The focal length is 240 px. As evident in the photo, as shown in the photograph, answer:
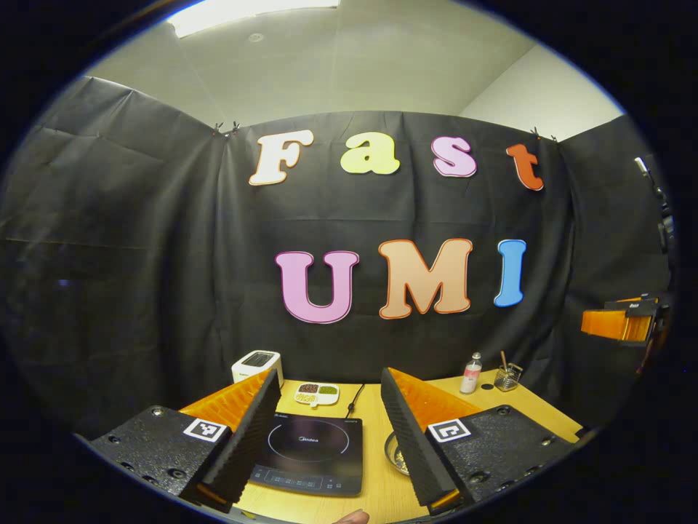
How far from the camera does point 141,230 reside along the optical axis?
56.1cm

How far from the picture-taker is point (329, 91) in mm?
950

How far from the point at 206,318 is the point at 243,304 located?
0.175 m

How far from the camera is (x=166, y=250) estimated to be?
0.655 meters

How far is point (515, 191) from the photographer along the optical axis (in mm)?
797

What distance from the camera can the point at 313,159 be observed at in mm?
911

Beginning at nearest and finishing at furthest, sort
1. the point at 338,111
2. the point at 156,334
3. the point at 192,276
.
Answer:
the point at 156,334 < the point at 192,276 < the point at 338,111

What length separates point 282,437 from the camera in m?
0.407

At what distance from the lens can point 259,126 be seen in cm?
99.9

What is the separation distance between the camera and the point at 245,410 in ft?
0.273

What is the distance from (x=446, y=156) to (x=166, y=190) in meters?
1.153

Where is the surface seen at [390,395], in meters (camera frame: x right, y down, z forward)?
(0.028, 0.093, 0.121)

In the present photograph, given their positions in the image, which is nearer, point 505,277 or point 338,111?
point 505,277

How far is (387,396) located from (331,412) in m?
0.667

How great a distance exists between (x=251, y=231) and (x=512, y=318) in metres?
1.197

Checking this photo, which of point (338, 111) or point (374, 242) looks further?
point (338, 111)

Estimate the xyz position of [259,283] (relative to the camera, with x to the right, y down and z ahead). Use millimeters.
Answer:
(-351, 95, 858)
